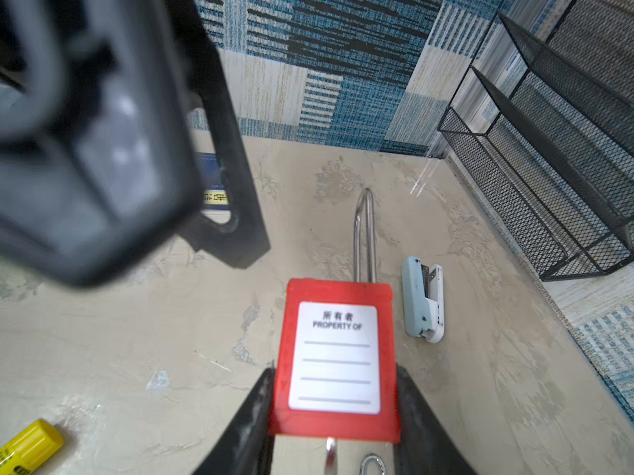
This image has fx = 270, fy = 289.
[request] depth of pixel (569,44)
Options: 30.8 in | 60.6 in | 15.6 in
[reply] 15.6 in
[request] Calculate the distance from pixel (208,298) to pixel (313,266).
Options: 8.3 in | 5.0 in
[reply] 5.0 in
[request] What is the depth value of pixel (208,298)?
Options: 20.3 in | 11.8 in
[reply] 11.8 in
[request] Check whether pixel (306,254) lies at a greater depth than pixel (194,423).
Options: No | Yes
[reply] Yes
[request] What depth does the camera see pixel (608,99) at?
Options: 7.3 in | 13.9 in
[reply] 13.9 in
